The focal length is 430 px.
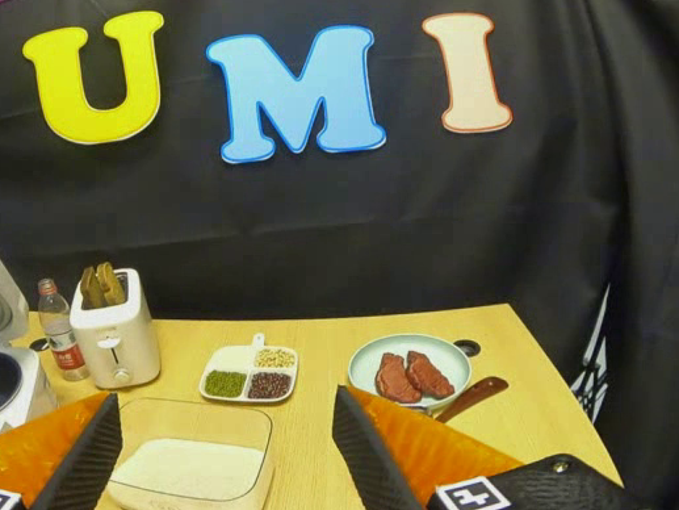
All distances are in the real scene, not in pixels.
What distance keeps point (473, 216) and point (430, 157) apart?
0.182 metres

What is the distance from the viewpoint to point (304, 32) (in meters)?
0.739

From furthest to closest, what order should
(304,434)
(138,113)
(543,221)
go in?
1. (543,221)
2. (138,113)
3. (304,434)

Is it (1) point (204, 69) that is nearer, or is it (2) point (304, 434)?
(2) point (304, 434)

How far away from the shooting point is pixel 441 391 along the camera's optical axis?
0.609 meters

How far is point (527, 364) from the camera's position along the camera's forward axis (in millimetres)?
681

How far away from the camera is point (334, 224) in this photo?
0.888m

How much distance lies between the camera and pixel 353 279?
36.94 inches

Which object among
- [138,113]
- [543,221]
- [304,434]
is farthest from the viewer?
[543,221]

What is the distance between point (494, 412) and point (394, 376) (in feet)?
0.584

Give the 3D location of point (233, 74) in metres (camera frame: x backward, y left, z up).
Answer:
(-0.744, 0.194, 0.405)

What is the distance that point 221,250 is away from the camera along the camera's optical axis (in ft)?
2.844

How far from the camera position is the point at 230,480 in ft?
1.461

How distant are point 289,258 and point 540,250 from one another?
1.955ft

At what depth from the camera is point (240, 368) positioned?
2.211 ft

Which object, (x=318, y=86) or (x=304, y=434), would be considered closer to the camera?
(x=304, y=434)

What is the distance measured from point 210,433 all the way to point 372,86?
760 mm

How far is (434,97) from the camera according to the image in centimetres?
82.6

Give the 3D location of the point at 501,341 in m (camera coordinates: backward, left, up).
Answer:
(-0.758, -0.318, -0.186)

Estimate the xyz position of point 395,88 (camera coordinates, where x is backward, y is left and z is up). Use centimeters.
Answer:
(-80.9, -13.3, 37.9)

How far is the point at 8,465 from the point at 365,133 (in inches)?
33.40

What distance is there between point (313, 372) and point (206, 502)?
13.82 inches

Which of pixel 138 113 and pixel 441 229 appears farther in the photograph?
pixel 441 229
